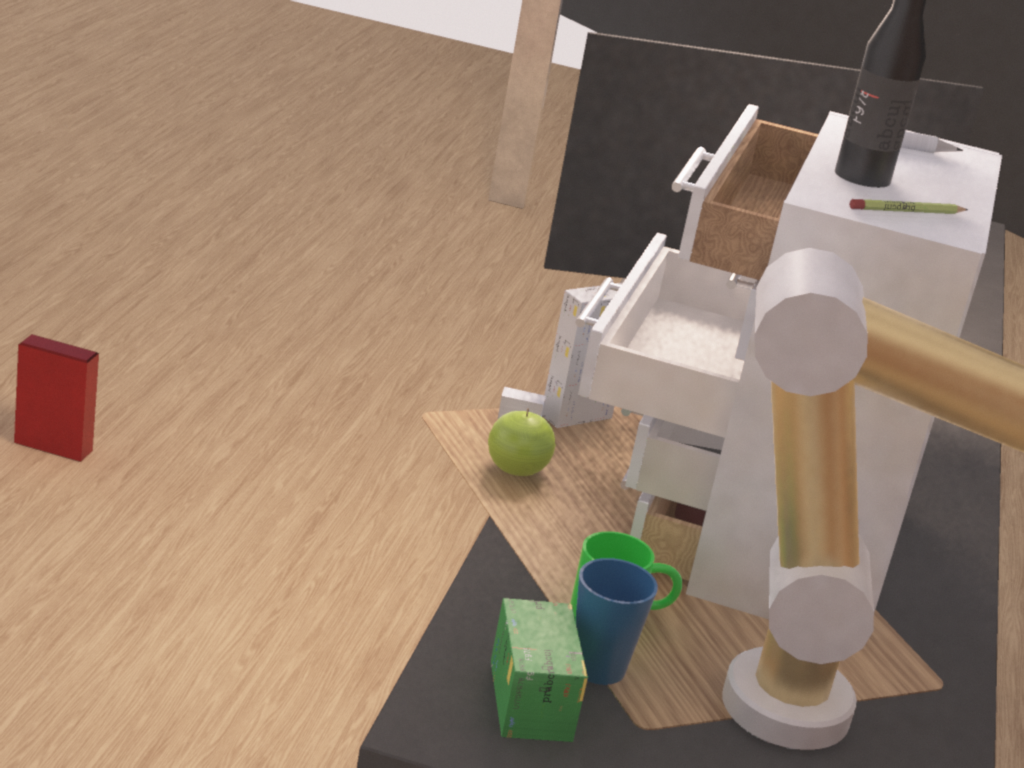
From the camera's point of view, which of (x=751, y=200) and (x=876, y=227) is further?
(x=751, y=200)

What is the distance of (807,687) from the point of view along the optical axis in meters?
1.729

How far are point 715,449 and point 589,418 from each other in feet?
0.920

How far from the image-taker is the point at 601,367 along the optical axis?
1888mm

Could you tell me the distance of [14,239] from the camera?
4.384m

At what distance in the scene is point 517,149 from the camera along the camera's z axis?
5.058m

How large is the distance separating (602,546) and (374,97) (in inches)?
161.75

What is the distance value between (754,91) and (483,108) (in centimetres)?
369.5

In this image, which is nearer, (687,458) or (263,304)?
(687,458)

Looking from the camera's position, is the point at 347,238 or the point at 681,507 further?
the point at 347,238

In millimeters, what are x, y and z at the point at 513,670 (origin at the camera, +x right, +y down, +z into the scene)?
(1, 267, 1651)

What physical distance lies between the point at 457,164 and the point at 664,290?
10.738 ft

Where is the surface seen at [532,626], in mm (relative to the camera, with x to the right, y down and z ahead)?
(20, 234, 1713)

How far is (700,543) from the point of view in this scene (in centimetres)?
192.0

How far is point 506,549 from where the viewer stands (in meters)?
1.975

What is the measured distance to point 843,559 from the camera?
1.670 metres

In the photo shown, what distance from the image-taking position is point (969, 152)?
199.3cm
